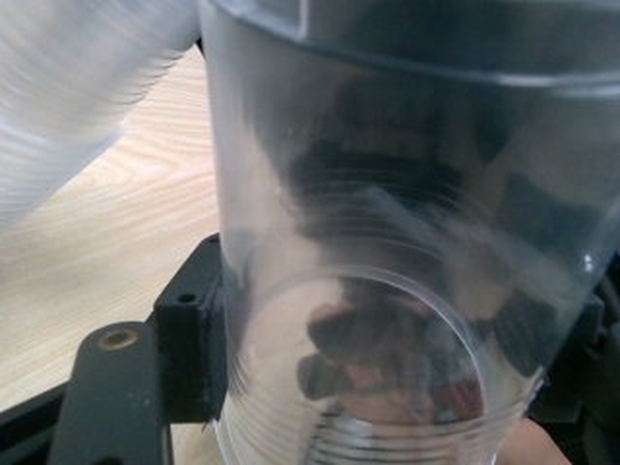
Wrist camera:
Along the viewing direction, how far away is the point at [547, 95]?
4.8 cm, roughly.

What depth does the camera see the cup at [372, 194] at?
Approximately 5.7 cm.

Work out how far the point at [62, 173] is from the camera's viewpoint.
It's roughly 14.0 cm from the lens.

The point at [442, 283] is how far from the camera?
Estimated at 6.1 cm.

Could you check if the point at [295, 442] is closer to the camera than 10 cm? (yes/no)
yes

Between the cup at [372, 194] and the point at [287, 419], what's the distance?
Looks like 4.5 cm.

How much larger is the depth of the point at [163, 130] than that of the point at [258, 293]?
28.7 cm more distance.

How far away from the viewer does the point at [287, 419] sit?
Somewhere near 7.6 cm.

